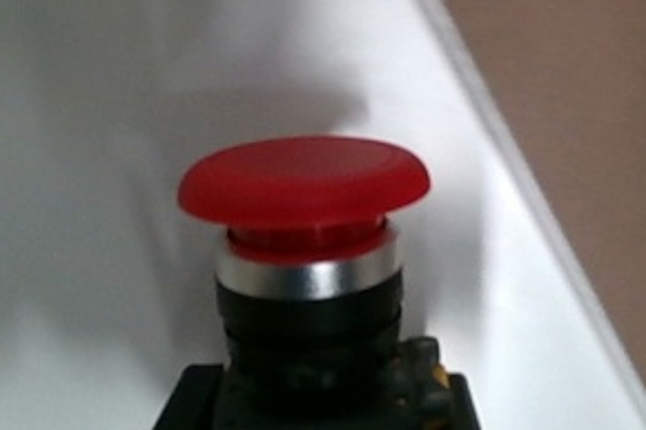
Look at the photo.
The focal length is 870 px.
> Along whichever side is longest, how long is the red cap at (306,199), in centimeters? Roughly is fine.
4
